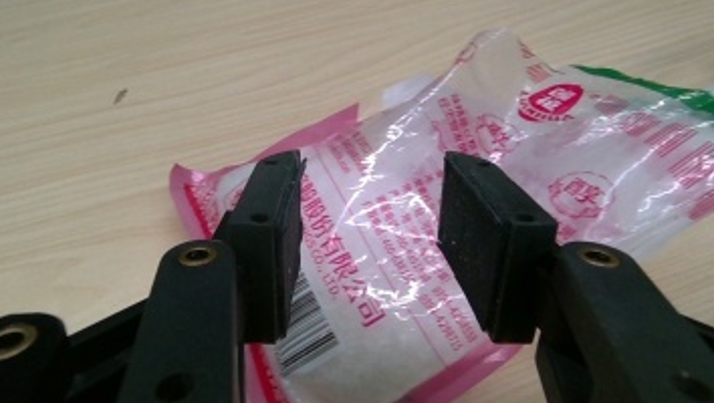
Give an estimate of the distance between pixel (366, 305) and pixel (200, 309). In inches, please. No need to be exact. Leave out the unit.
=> 3
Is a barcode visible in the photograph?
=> Yes, it is.
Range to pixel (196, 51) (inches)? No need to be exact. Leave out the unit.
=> 12
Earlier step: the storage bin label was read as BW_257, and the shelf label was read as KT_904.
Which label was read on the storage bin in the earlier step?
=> The storage bin label was read as BW_257.
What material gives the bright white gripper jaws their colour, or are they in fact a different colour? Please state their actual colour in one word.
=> Black
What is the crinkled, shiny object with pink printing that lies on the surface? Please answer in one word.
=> Bag
